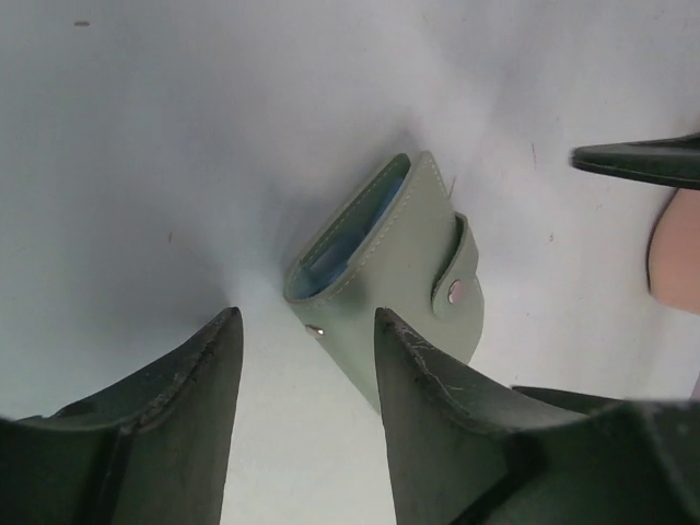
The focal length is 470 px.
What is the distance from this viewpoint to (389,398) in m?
0.118

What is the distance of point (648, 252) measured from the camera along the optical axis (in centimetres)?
40.5

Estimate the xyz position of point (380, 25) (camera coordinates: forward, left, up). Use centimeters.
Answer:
(16.3, -1.0, 8.2)

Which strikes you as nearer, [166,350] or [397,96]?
[166,350]

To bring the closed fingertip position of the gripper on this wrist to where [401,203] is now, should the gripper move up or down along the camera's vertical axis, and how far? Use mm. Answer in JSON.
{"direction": "up", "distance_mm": 39}

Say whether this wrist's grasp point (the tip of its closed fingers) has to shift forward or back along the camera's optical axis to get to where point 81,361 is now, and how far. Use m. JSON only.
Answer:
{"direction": "back", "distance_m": 0.028}

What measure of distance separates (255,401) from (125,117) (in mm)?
102

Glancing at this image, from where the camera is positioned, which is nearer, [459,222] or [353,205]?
[353,205]

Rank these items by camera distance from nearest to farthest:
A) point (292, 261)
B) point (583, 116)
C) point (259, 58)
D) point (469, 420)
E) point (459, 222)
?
1. point (469, 420)
2. point (259, 58)
3. point (292, 261)
4. point (459, 222)
5. point (583, 116)

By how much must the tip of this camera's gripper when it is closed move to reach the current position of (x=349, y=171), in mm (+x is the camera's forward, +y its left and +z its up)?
(20, -13, 51)

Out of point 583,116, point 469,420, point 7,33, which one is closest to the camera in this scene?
point 469,420

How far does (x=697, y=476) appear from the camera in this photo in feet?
0.106

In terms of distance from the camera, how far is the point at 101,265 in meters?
0.119

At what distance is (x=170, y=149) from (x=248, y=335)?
0.065m

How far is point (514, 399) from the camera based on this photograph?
0.081m

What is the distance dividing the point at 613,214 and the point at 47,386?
349mm

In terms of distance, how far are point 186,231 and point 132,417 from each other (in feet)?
0.246

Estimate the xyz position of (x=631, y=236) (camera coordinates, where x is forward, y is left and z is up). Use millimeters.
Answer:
(372, -212, 20)

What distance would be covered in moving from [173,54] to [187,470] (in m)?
0.101

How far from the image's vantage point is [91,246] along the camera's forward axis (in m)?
0.116

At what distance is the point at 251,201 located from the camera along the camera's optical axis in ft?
0.475

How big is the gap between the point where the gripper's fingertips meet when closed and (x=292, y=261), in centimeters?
2.3

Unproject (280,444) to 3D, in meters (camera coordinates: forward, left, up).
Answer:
(0.177, 0.027, -0.069)

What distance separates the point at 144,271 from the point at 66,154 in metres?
0.036

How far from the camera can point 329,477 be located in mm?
200

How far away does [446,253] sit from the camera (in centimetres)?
19.7

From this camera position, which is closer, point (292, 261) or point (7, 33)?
point (7, 33)
